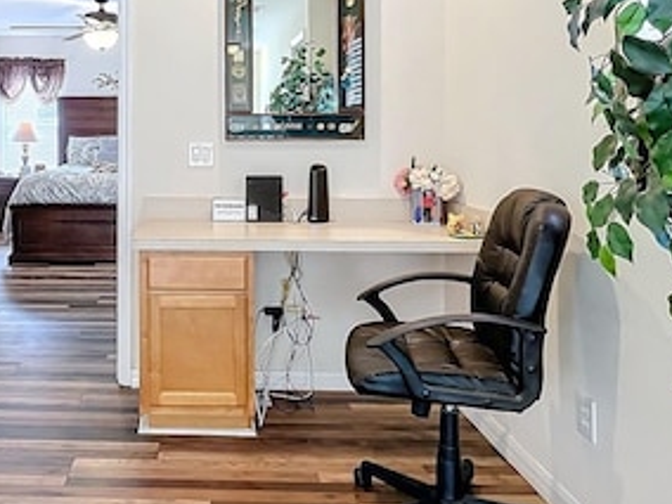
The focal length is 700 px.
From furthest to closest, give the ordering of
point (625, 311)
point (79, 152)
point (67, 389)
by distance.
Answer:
point (79, 152) → point (67, 389) → point (625, 311)

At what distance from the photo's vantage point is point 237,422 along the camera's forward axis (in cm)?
297

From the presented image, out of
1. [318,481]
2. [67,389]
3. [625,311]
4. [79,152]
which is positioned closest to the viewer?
[625,311]

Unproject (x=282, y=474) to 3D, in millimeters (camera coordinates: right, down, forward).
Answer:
(-216, 789, 2703)

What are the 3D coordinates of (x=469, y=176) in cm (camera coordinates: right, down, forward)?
(55, -34, 321)

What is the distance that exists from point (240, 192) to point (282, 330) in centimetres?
69

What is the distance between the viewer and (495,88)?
2.89 m

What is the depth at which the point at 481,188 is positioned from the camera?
3099mm

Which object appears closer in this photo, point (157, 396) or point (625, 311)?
point (625, 311)

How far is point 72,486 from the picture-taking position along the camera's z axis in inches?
96.4

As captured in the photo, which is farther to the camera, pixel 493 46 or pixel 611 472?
pixel 493 46

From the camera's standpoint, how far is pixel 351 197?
3456mm

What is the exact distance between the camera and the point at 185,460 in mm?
2725

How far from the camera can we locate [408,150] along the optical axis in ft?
11.4

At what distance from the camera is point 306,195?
11.2 feet

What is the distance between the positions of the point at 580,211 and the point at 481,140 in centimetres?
77

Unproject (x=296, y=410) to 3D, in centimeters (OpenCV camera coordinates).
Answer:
(-20, 69, 332)

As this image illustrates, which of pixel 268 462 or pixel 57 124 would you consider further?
pixel 57 124

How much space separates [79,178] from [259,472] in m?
4.30

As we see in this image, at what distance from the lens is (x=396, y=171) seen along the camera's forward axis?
3491 mm

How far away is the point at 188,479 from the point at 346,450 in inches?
26.1

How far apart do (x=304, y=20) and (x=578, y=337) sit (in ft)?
5.87

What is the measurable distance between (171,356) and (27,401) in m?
0.83
